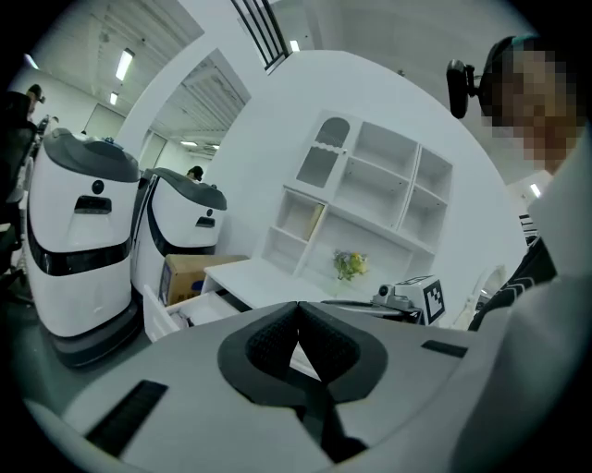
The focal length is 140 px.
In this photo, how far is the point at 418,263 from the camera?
778 millimetres

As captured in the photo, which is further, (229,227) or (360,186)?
(229,227)

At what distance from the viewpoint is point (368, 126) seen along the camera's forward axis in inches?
30.06

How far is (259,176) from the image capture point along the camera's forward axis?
116.8 cm

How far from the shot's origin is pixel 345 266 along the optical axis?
2.708 ft

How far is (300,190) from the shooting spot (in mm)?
812

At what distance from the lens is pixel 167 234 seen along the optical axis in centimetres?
64.4

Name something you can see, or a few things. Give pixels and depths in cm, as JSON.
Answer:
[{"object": "drawer", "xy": [184, 312], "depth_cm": 42.6}]

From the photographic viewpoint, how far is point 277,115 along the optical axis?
3.852 feet

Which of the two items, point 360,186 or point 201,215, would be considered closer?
point 201,215

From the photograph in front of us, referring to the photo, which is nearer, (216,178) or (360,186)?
(360,186)

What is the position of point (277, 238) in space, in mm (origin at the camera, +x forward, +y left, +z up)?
(1073, 147, -28)

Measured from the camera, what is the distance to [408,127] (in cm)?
88.4

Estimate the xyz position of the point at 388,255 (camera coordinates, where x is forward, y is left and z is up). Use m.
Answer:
(0.898, -0.666, -0.147)

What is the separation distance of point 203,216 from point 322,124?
1.015 metres

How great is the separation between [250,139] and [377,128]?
1171 mm

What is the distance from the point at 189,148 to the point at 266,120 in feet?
17.579

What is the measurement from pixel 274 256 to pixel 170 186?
0.850 metres
